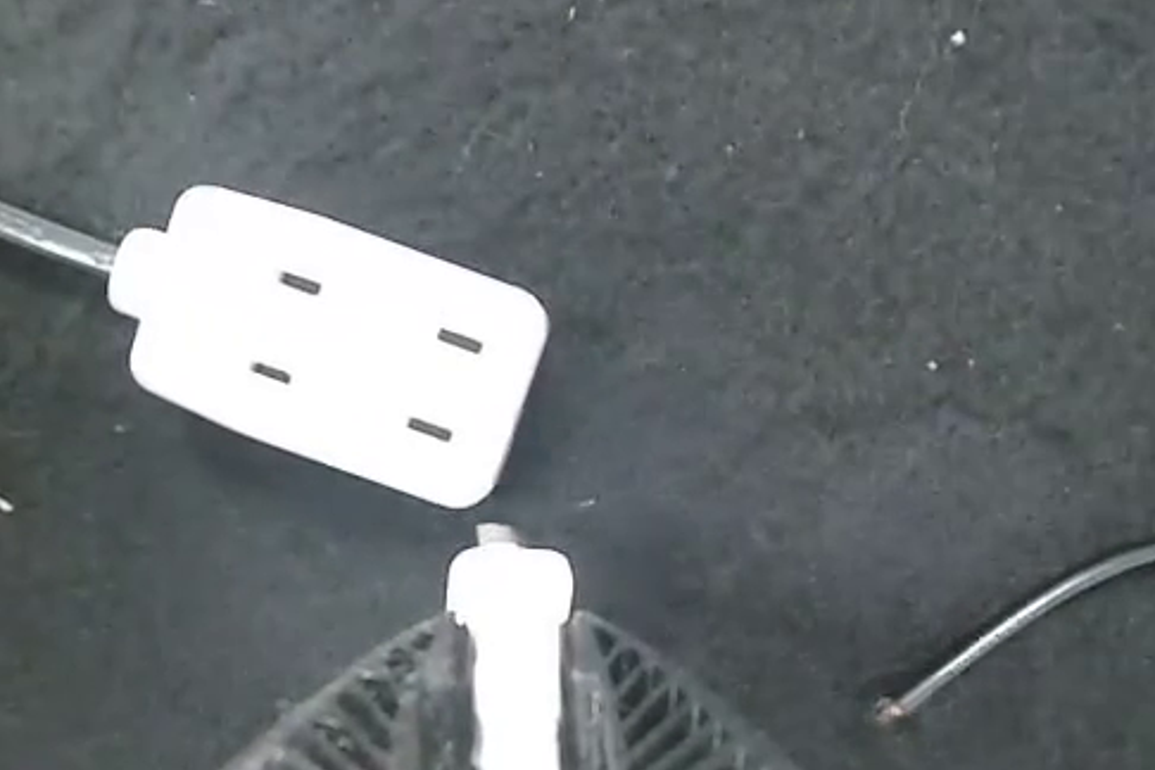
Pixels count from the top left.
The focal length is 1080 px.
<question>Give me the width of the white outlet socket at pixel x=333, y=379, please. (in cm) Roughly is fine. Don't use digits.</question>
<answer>Three centimetres</answer>
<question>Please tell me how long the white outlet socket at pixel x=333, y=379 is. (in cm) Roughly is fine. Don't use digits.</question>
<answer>Six centimetres</answer>
